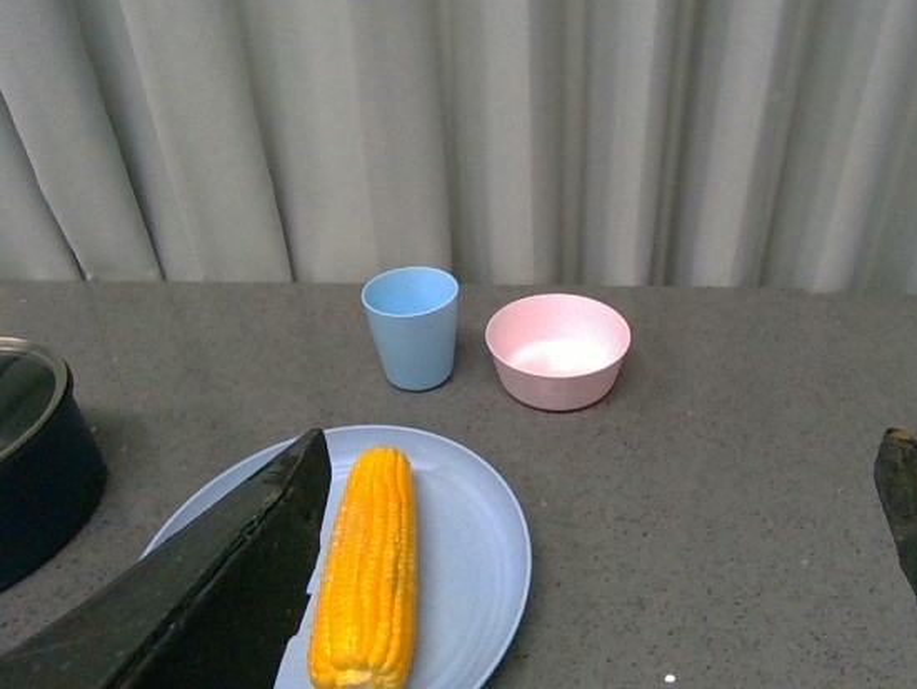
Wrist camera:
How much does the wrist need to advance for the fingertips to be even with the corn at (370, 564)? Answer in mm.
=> 157
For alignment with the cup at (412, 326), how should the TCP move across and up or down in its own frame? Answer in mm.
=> left by 103, down by 206
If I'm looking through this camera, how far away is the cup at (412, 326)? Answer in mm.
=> 510
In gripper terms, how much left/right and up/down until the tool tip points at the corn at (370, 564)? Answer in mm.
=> left by 95, down by 230
